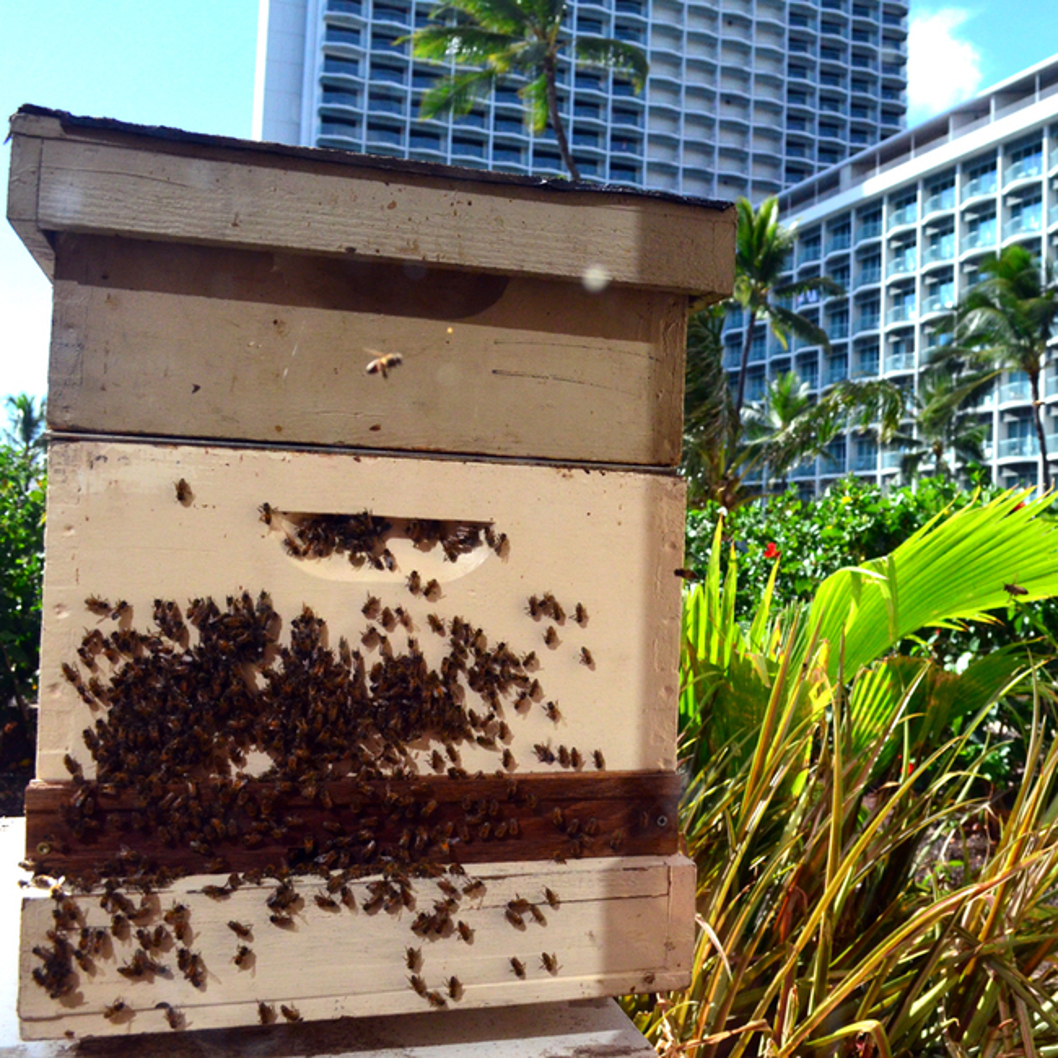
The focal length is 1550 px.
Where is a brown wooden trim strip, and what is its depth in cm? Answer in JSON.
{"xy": [358, 821], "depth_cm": 100.7}
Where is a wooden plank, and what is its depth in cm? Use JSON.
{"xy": [380, 214], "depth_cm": 99.3}
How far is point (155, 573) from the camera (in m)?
0.980
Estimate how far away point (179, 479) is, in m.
0.977
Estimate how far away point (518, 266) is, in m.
1.012
